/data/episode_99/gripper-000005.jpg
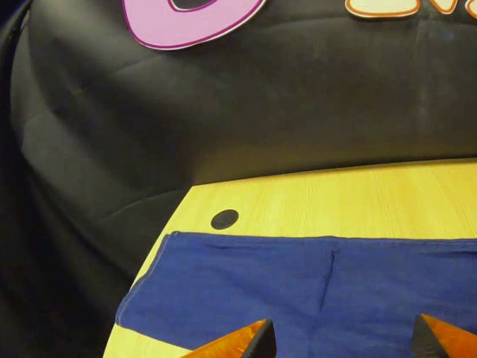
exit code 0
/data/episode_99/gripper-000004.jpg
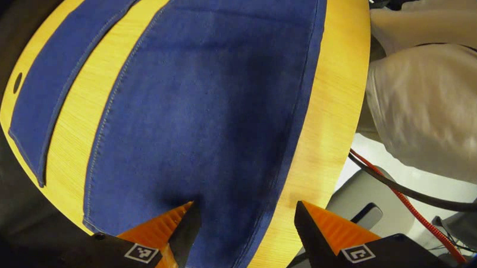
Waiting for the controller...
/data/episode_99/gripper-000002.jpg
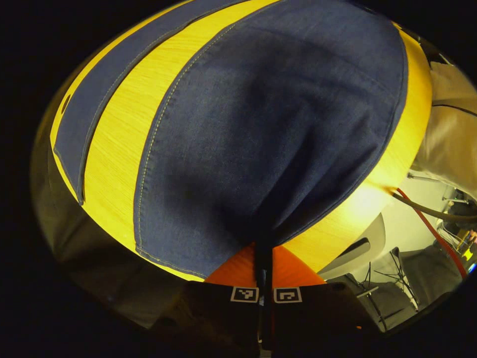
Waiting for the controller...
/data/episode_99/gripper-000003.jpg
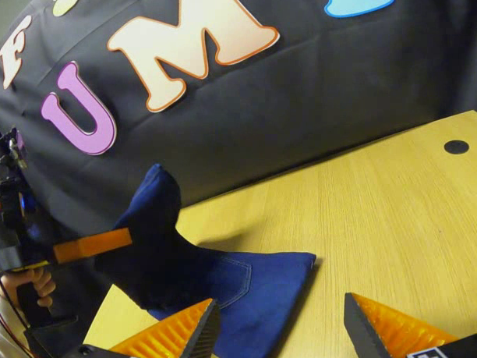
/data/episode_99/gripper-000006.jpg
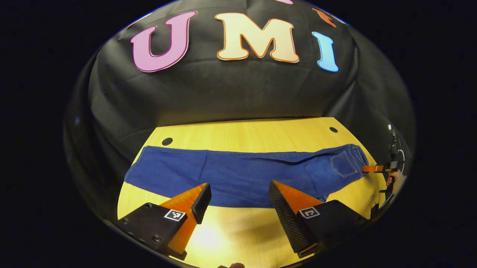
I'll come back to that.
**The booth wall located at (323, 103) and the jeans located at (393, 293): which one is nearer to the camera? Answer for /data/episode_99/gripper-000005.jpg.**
The jeans, I think.

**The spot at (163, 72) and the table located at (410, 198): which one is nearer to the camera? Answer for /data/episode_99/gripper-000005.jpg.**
The table located at (410, 198) is nearer the lens.

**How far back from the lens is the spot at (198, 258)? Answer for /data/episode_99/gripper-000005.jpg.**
42.5 cm, roughly.

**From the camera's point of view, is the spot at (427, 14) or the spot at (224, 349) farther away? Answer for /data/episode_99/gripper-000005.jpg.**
the spot at (427, 14)

